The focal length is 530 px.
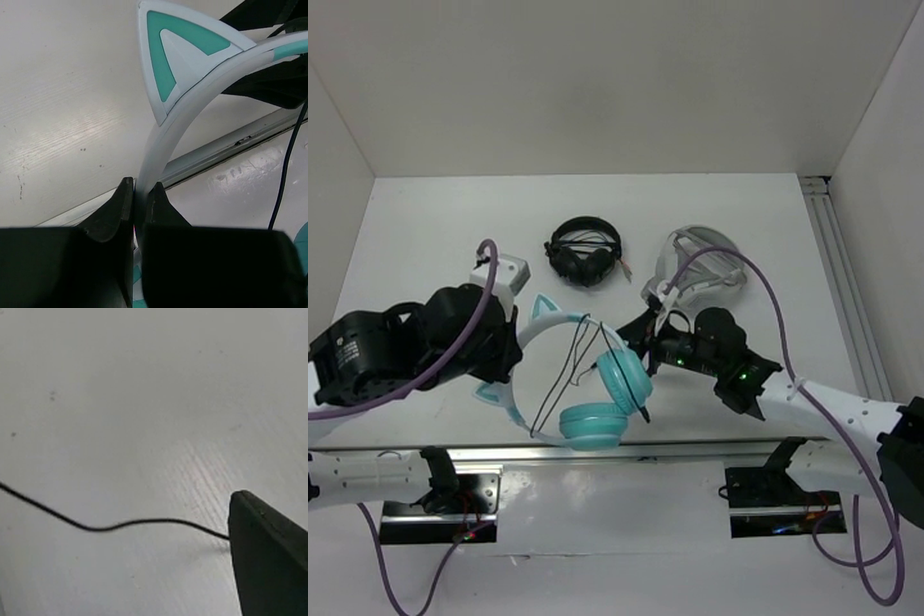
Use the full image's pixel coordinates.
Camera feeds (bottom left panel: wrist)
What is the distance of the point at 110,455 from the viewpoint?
363 mm

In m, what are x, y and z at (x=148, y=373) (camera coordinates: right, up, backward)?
(-0.004, 0.064, -0.386)

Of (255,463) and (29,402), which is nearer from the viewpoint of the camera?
(255,463)

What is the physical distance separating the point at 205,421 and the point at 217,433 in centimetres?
1.3

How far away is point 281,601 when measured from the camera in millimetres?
103

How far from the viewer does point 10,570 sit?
0.342 metres

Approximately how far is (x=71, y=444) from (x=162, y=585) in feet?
0.400

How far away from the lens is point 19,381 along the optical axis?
0.415 m

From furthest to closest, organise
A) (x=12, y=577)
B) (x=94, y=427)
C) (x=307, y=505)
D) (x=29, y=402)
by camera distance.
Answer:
(x=29, y=402)
(x=94, y=427)
(x=12, y=577)
(x=307, y=505)

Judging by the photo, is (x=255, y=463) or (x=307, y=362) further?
(x=307, y=362)

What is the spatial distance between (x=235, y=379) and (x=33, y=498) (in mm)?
160

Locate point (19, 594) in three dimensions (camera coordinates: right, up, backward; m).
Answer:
(-0.084, -0.083, -0.333)

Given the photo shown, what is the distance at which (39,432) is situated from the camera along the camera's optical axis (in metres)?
0.387

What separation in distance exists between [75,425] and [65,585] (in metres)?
0.115

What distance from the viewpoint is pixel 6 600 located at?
1.092 ft

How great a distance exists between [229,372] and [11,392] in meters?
0.170

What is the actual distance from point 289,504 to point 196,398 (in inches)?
3.86

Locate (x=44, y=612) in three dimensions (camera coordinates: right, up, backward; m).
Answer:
(-0.067, -0.091, -0.324)

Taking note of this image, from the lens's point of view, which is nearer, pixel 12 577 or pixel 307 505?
pixel 307 505

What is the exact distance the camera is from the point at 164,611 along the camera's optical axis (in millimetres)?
306

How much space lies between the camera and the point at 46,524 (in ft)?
1.151

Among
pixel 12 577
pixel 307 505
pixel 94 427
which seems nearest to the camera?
pixel 307 505

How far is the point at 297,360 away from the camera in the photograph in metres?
0.360
